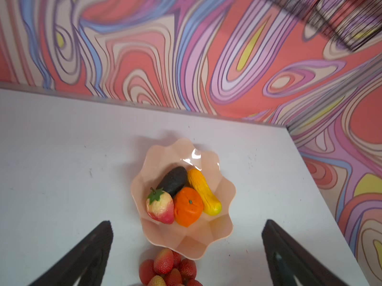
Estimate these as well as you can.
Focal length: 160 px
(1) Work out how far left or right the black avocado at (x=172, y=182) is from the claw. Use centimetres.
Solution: Should be 2.5 centimetres to the left.
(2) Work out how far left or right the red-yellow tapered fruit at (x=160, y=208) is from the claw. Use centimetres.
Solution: Should be 4.5 centimetres to the left.
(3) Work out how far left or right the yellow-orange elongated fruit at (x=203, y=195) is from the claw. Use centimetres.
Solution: Should be 4.9 centimetres to the right.
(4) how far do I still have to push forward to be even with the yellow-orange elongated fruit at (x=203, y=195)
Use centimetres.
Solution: Approximately 22.6 centimetres.
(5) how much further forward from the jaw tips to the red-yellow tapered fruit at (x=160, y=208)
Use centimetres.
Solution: 16.5 centimetres in the pointing direction.
